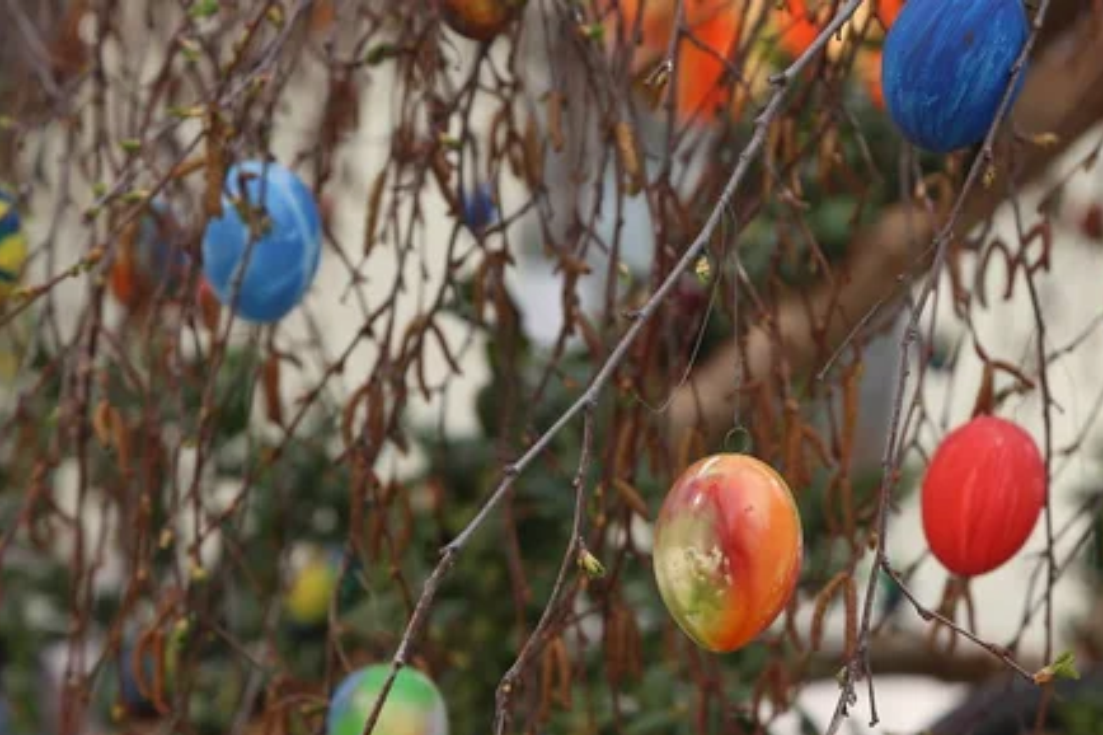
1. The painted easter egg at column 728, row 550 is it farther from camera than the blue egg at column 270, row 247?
No
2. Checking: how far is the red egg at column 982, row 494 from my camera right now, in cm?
Roughly 96.8 cm.
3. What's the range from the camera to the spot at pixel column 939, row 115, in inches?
The camera is 36.6 in from the spot at pixel column 939, row 115.
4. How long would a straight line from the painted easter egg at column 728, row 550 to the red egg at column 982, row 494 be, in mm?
Somewhere around 143 mm.
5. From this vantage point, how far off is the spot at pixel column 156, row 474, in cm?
Maybe 111.0 cm.
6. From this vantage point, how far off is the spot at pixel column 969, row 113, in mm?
930 mm.
